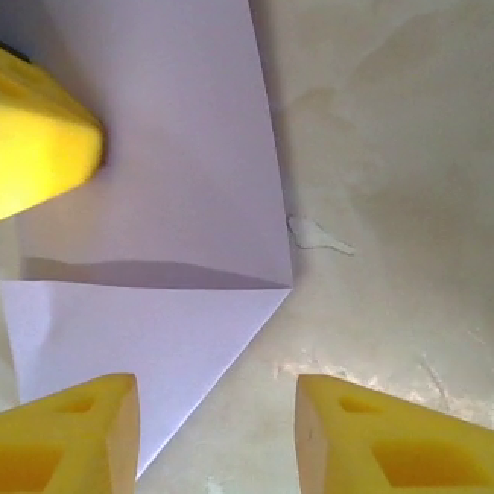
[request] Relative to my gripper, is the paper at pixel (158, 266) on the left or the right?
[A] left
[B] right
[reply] [A]
